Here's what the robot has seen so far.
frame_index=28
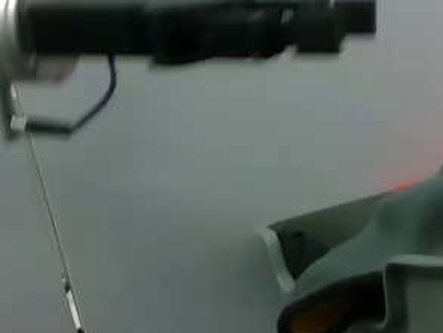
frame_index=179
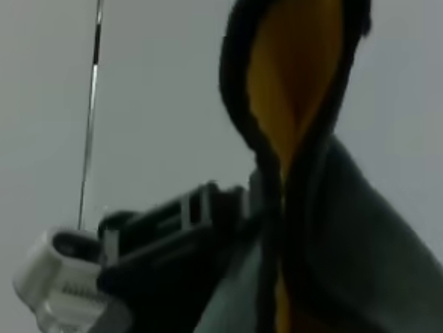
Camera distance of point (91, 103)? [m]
0.87 m
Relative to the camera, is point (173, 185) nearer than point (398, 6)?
Yes
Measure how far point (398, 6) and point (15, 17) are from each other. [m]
0.41 m
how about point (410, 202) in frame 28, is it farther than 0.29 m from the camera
Yes
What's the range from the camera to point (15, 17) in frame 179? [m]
0.88 m
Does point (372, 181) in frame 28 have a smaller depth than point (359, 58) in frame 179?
Yes
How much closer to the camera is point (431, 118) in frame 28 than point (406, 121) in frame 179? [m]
0.15 m
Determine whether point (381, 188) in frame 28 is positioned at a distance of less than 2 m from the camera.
Yes
